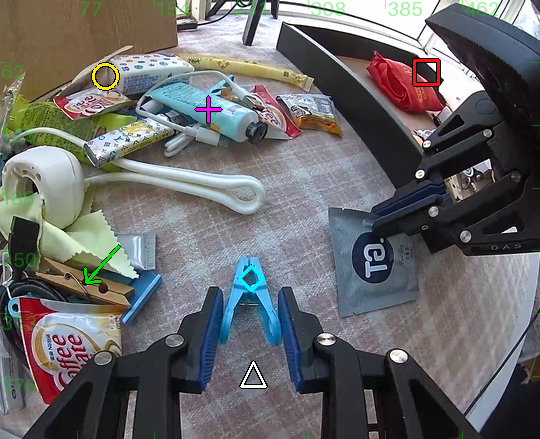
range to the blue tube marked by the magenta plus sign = 15.1 centimeters.
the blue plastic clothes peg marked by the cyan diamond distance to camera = 13.0 centimeters.
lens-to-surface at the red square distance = 36.7 centimeters.
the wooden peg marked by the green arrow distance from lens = 9.7 centimeters.
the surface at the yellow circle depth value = 16.3 centimeters.
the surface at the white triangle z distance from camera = 11.7 centimeters.
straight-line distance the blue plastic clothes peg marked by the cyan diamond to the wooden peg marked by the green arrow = 9.2 centimeters.
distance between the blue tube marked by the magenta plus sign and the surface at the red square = 50.3 centimeters.
